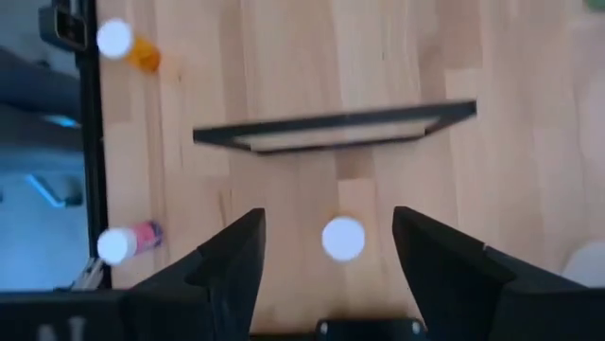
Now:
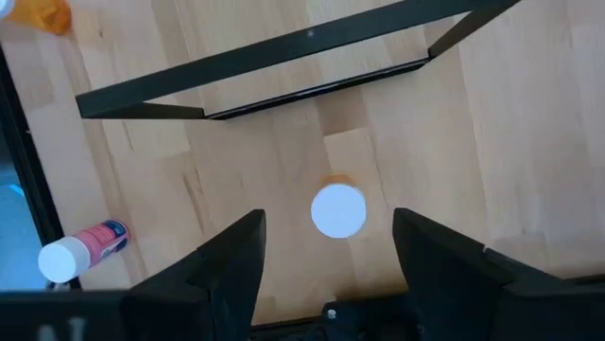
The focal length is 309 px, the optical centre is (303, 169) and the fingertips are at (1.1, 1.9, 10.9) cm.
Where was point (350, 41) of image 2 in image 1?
[371, 123]
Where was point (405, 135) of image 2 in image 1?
[401, 189]
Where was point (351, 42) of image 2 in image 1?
[372, 123]
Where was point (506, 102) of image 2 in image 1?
[482, 176]
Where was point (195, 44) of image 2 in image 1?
[254, 102]
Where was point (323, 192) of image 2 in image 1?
[332, 224]
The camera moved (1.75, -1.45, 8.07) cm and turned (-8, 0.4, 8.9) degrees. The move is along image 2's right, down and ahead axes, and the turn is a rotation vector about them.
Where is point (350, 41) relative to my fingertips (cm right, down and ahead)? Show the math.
In image 1: (371, 123)
Lens distortion: small
With the camera's turn undone = (371, 123) rotated by (8, -0.4, -8.9) degrees = (359, 68)
Disparity in y = 68 - 41 = 27 px
Pixels from centre = 68 - 169 = -101 px
Depth = (focal length * move down - pixels from centre * move ahead) / disparity = (309 * (-1.45) - (-101) * 8.07) / 27 = (-448.05 - (-815.07)) / 27 = 367.02 / 27 = 13.6 cm
Right of the camera = (x - centre x) * depth / focal length = (350 - 303) * 13.6 / 309 = 2.1 cm
Down from the camera = (y - centre y) * depth / focal length = (41 - 169) * 13.6 / 309 = -5.6 cm
From the fingertips = (right, down, depth) - fingertips = (2.1, -5.6, 13.6) - (1.1, 1.9, 10.9) = (1.0, -7.5, 2.7) cm
Would closing now pinch that exact spot? no
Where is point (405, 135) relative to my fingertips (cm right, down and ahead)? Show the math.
In image 1: (401, 189)
Lens distortion: small
With the camera's turn undone = (401, 189) rotated by (8, -0.4, -8.9) degrees = (398, 131)
Disparity in x = 398 - 405 = -7 px, too small to triangulate
Depth: about 30.4 cm
Right of the camera = (x - centre x) * depth / focal length = (405 - 303) * 30.4 / 309 = 10.0 cm
Down from the camera = (y - centre y) * depth / focal length = (135 - 169) * 30.4 / 309 = -3.3 cm
From the fingertips = (right, down, depth) - fingertips = (10.0, -3.3, 30.4) - (1.1, 1.9, 10.9) = (8.9, -5.2, 19.5) cm
Would closing now pinch that exact spot? no
